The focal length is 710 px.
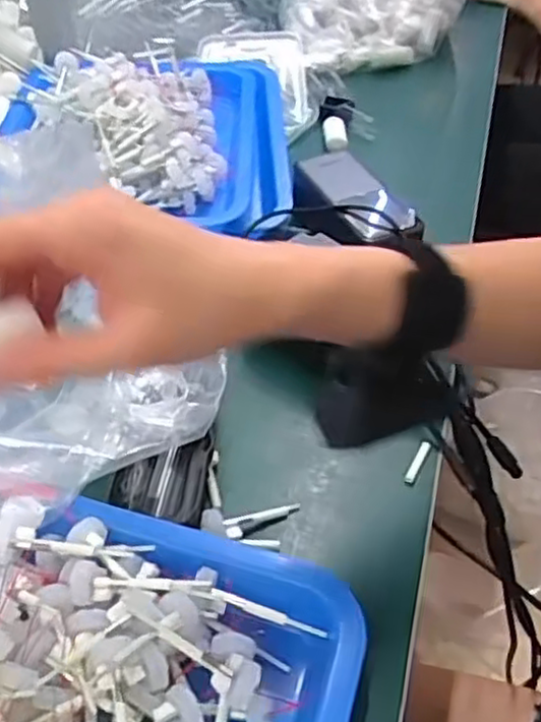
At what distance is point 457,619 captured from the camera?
715 millimetres

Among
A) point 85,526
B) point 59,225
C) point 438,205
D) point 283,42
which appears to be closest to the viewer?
point 59,225

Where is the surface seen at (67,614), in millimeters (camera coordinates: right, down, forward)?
(-96, 120, 332)

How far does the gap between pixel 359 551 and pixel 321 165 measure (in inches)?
13.00

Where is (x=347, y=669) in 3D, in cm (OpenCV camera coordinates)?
(3.5, 14.3, 33.0)

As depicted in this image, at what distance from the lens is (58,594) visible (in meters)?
0.336

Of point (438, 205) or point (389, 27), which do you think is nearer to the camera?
point (389, 27)

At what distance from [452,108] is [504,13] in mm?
172

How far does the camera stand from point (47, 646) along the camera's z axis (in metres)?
0.318

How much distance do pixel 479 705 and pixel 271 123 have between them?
1.725ft

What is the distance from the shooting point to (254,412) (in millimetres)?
441

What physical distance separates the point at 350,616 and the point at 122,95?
1.457ft

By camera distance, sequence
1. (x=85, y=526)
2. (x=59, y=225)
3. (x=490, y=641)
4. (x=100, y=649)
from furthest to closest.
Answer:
(x=490, y=641) → (x=85, y=526) → (x=100, y=649) → (x=59, y=225)

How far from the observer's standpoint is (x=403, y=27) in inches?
33.40

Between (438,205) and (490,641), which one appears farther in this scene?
(438,205)

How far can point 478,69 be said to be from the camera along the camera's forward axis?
3.006 ft

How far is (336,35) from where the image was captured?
0.841m

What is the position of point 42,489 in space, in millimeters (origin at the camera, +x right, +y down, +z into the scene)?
(-123, 69, 378)

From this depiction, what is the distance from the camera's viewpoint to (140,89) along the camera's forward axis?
0.577 m

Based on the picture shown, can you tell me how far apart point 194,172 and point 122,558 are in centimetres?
33.2

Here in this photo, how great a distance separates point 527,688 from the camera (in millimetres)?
562

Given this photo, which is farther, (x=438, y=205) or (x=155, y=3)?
(x=438, y=205)

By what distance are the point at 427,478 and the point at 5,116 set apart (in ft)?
1.617
